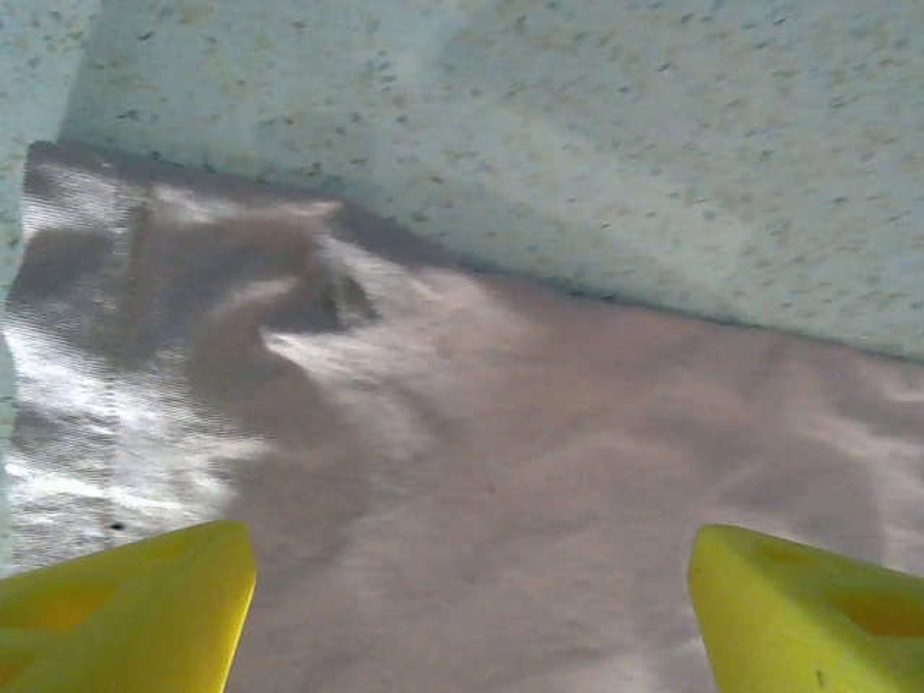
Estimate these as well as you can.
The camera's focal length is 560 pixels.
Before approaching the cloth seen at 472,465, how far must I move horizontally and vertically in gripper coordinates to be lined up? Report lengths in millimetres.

Move 1 millimetre right and 47 millimetres down.

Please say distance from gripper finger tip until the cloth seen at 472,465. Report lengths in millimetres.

The gap is 93 millimetres.

